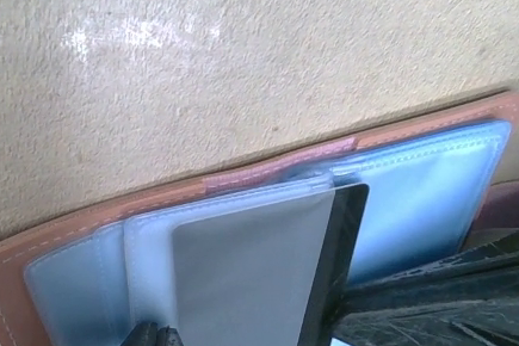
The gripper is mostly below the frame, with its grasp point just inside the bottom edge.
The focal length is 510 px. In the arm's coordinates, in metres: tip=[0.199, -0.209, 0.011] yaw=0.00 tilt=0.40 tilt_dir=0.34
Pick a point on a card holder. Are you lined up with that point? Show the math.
Card holder: pixel (433, 181)
Spot straight below the gripper: (147, 317)
Error right in the image ≈ 0.087 m
Error up in the image ≈ 0.034 m
Image right, in the arm's axes = (cos(yaw), sin(yaw)) = (cos(0.00), sin(0.00)) = (1.000, 0.000)
Image up, in the arm's axes = (-sin(yaw), cos(yaw)) = (0.000, 1.000)
Move = error right × image right + error up × image up = 0.087 × (1.000, 0.000) + 0.034 × (0.000, 1.000) = (0.087, 0.034) m
Goal = tip + move = (0.199, -0.209) + (0.087, 0.034) = (0.286, -0.175) m
Distance to move = √(0.087² + 0.034²) = 0.093 m
Lined up (within 0.02 m)? 0.093 ≥ 0.02, so no
